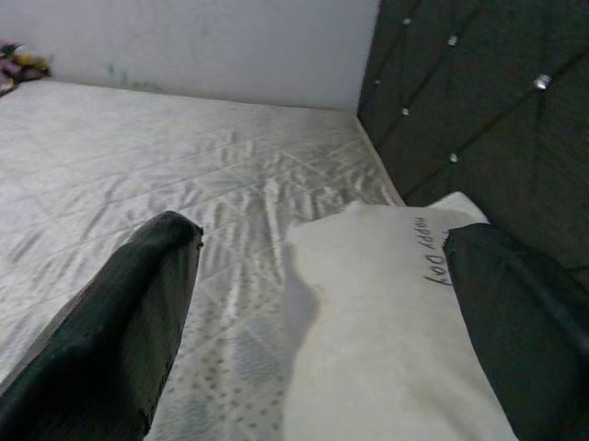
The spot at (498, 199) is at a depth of 21.9in.
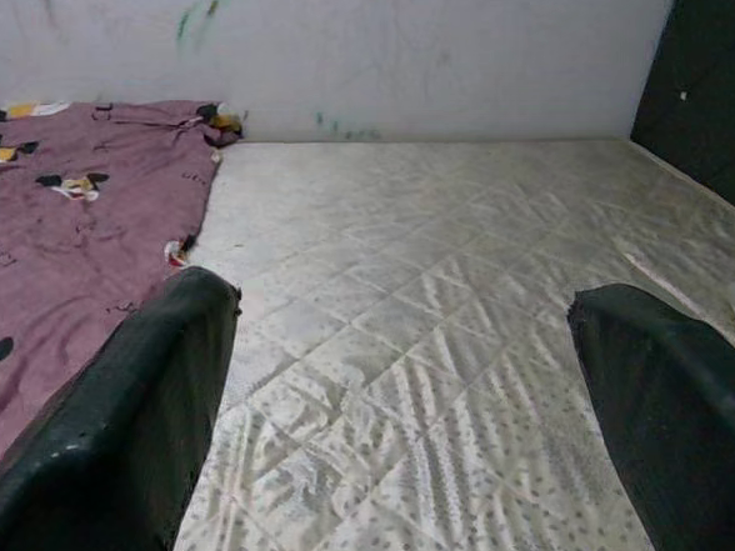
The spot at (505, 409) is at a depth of 23.9in.
